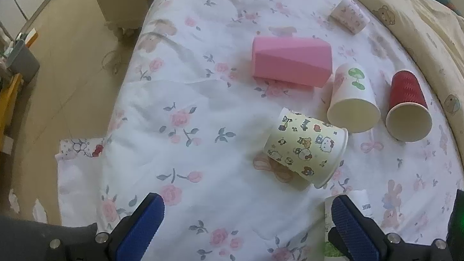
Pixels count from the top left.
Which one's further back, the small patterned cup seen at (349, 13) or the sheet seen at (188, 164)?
small patterned cup
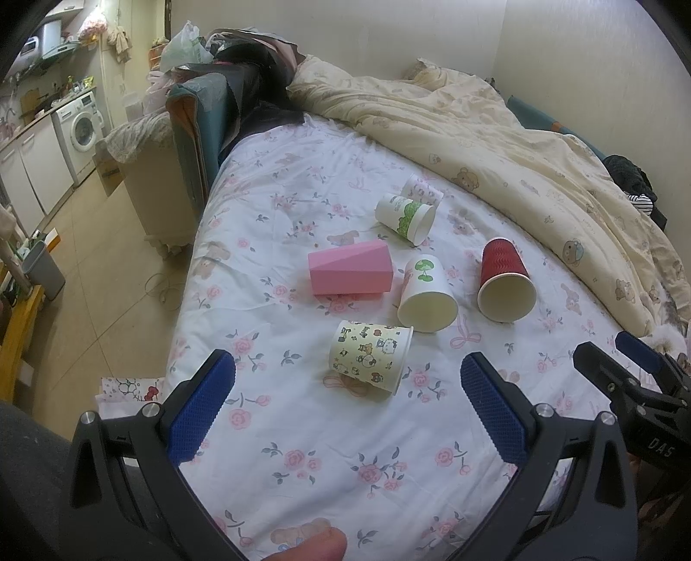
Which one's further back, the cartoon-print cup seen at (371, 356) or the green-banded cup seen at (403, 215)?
green-banded cup
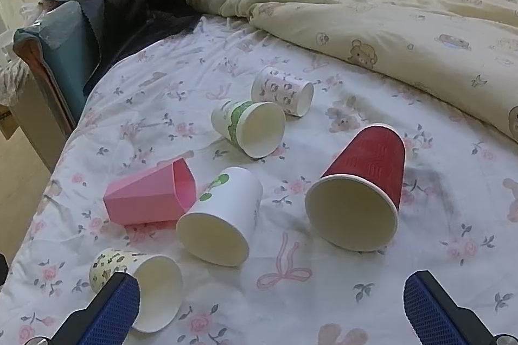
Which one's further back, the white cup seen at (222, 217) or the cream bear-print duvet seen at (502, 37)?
cream bear-print duvet
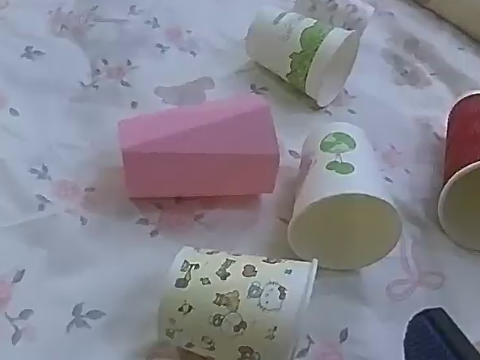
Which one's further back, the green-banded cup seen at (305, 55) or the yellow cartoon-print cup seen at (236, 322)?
green-banded cup
